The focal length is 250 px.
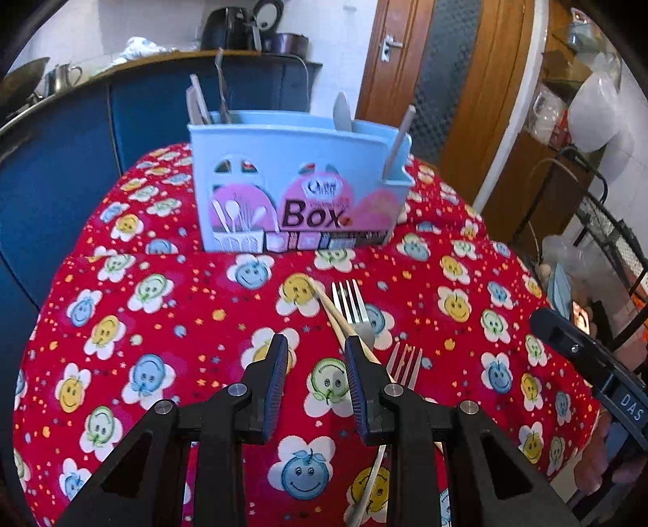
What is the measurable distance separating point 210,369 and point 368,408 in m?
0.108

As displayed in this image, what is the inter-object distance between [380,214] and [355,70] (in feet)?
4.614

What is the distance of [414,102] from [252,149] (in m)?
1.403

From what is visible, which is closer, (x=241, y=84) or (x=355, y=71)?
(x=241, y=84)

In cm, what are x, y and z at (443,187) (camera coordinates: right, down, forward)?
(22.5, -16.1, 39.0)

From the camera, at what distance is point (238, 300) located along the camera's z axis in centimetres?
17.6

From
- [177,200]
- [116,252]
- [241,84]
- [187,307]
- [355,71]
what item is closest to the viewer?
[187,307]

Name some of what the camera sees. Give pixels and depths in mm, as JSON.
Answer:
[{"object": "cloth", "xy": [161, 324], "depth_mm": 152}]

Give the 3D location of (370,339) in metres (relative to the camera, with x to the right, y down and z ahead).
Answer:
(0.036, 0.043, 0.168)

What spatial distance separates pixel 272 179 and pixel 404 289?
138mm

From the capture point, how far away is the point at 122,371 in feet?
0.397

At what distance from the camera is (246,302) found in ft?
0.580

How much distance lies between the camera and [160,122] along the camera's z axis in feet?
1.584

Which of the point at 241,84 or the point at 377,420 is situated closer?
the point at 377,420

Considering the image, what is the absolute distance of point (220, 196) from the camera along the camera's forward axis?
0.169m

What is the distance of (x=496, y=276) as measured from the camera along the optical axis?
238 mm

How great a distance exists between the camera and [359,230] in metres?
0.227

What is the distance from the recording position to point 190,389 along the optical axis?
0.127 metres
